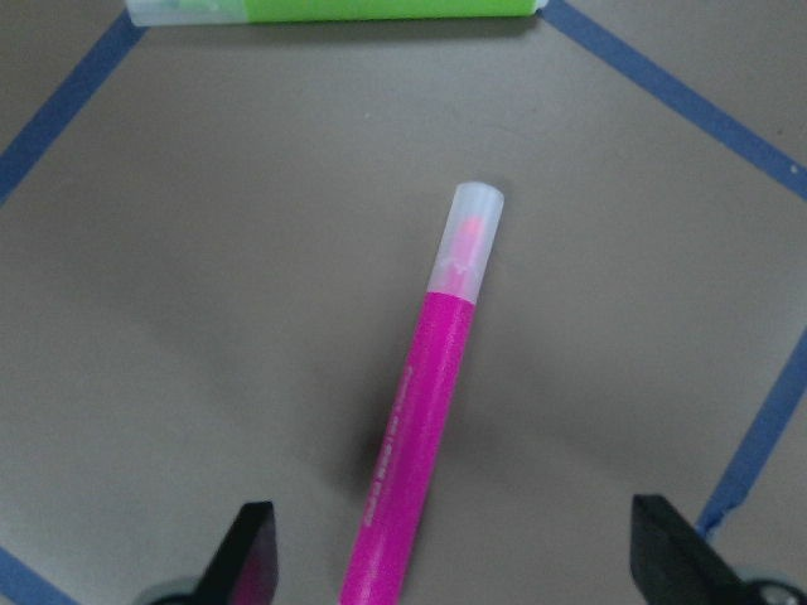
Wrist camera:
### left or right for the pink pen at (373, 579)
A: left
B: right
A: left

